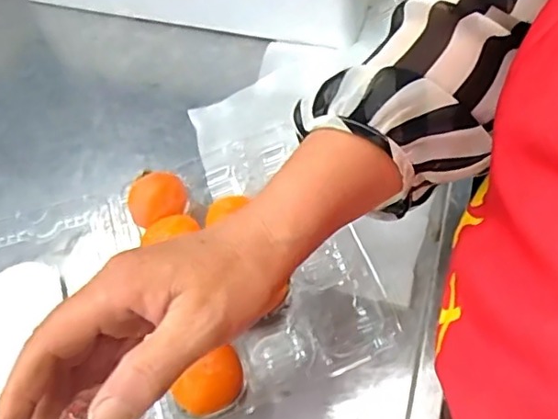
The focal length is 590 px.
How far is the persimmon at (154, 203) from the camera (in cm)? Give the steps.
Edge pixels: (126, 200), (189, 200)
True size ≈ 5.9 cm
Apparent size = 189 − 126 = 63 px
Distance from the camera = focal length × true size ÷ apparent size = 590 × 5.9 ÷ 63 = 55.3 cm
